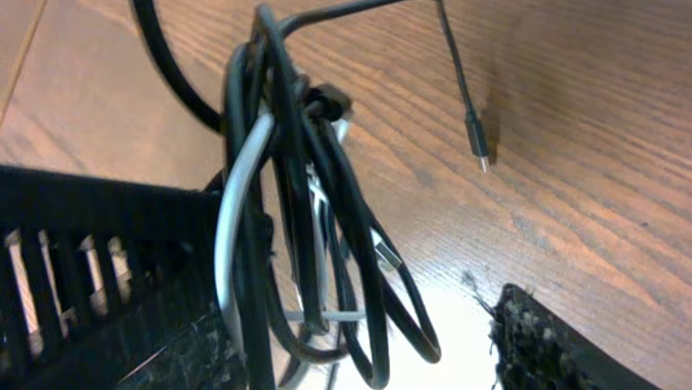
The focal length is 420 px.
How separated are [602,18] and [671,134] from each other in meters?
0.091

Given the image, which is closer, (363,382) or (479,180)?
(479,180)

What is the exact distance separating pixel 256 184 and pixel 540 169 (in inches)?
9.97

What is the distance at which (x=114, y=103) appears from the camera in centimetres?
54.3

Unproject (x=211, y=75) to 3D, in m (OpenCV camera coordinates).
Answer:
(-0.147, -0.131, 0.460)

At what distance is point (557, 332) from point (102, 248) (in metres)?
0.079

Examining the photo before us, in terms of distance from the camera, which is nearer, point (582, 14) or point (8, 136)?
point (582, 14)

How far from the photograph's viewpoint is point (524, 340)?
0.075m

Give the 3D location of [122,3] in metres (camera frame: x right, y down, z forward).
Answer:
(-0.296, -0.254, 0.556)

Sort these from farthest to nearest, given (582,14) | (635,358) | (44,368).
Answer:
(582,14)
(635,358)
(44,368)

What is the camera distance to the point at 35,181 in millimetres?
68

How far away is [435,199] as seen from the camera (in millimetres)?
324

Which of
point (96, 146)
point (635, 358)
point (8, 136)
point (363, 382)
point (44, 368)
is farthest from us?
point (8, 136)

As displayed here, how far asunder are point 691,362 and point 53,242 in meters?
0.316

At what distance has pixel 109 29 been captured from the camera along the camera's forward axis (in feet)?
1.854

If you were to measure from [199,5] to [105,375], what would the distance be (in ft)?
1.625

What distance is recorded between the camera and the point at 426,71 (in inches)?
13.21

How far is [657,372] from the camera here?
0.809 feet

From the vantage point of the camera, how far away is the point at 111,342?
70mm

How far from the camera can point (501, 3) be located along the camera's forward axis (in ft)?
1.014

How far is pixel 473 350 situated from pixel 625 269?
116mm

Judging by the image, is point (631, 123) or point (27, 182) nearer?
point (27, 182)

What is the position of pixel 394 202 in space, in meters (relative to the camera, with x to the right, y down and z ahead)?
(0.040, 0.006, 0.341)
